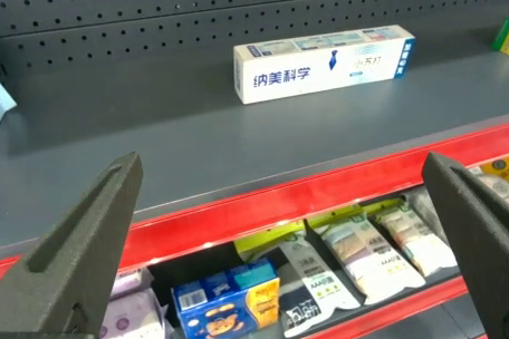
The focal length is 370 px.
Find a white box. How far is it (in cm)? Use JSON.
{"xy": [325, 64], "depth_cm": 43.0}
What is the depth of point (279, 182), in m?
0.342
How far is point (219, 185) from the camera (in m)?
0.329
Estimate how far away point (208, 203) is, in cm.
32.2
